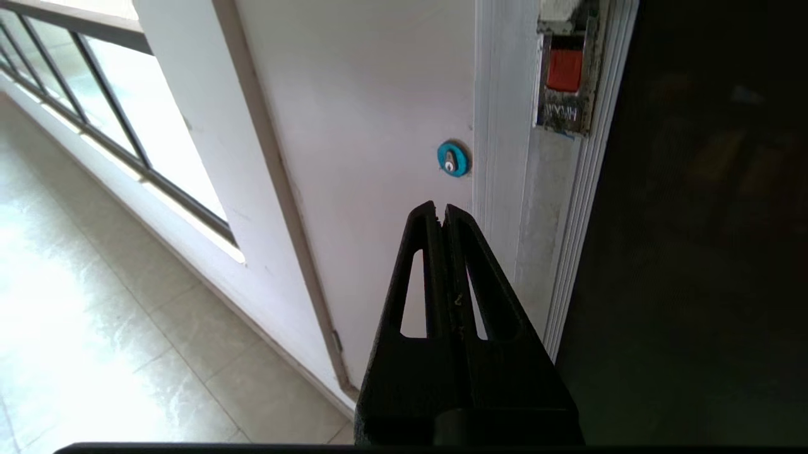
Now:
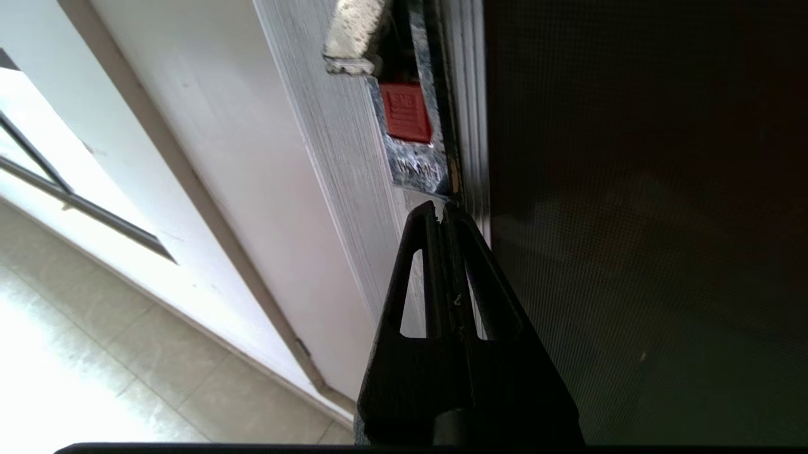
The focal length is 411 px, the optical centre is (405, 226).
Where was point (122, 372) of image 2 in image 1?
[161, 339]
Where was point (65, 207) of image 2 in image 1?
[141, 180]
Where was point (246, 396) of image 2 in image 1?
[270, 383]
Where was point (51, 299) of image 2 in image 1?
[109, 262]
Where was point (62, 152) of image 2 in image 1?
[154, 129]
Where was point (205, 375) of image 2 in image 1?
[235, 356]
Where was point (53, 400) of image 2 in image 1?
[97, 353]
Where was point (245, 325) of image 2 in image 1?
[286, 310]
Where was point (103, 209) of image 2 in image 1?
[175, 186]
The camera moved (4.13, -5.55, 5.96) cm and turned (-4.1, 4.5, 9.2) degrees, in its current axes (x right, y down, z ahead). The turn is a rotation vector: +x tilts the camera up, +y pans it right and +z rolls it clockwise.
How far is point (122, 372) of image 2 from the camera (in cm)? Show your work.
Same point in image 1: (161, 339)
Lens distortion: small
Corrected for the turn = (161, 339) rotated by (4.1, -4.5, -9.2) degrees = (141, 354)
Disparity in x = 141 - 122 = 19 px
Pixels from centre = 141 - 405 = -264 px
Depth = (focal length * move right - pixels from centre * move ahead) / disparity = (411 * 4.13 - (-264) * 5.96) / 19 = (1697.43 - (-1573.44)) / 19 = 3270.87 / 19 = 172.2 cm
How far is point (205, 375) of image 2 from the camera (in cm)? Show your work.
Same point in image 1: (235, 356)
Lens distortion: small
Corrected for the turn = (235, 356) rotated by (4.1, -4.5, -9.2) degrees = (222, 356)
Disparity in y = 356 - 375 = -19 px
Pixels from centre = 356 - 226 = 130 px
Depth = (focal length * move down - pixels from centre * move ahead) / disparity = (411 * (-5.55) - 130 * 5.96) / (-19) = (-2281.05 - 774.8) / (-19) = -3055.85 / (-19) = 160.8 cm
